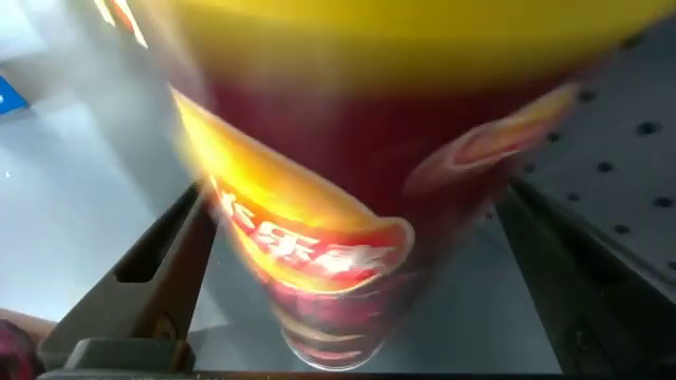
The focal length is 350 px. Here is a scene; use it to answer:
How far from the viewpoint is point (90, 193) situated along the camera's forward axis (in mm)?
277

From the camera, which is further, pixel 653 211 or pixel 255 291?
pixel 255 291

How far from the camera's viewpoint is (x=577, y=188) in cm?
16.9

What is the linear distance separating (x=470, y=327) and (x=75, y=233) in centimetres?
28.7

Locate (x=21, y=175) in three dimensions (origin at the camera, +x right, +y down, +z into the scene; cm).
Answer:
(-26.6, -1.1, 28.9)

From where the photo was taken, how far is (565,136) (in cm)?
16.1

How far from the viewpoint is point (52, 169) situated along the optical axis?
29.3cm

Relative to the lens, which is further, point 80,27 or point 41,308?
point 80,27

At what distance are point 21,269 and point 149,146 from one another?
0.421ft

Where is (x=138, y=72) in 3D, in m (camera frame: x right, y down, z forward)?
(-0.217, -0.128, 0.375)

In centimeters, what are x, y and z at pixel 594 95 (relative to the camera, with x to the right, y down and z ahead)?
(10.7, -3.9, 14.2)

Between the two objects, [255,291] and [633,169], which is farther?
[255,291]

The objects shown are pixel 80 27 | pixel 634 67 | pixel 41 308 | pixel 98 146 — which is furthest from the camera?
pixel 80 27

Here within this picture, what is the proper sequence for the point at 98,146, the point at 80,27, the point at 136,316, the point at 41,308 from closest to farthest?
the point at 136,316 → the point at 41,308 → the point at 98,146 → the point at 80,27

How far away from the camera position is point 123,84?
1.191 feet

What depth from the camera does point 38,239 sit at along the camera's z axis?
0.826 feet

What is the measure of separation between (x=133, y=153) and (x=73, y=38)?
0.746ft

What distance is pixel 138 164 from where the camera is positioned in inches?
11.61

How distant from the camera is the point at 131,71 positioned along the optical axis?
377 mm

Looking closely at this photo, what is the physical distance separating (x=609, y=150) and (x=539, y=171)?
35mm

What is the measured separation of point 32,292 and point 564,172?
33.0 centimetres

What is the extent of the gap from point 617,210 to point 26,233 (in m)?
0.375

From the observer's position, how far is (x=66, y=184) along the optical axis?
283 mm
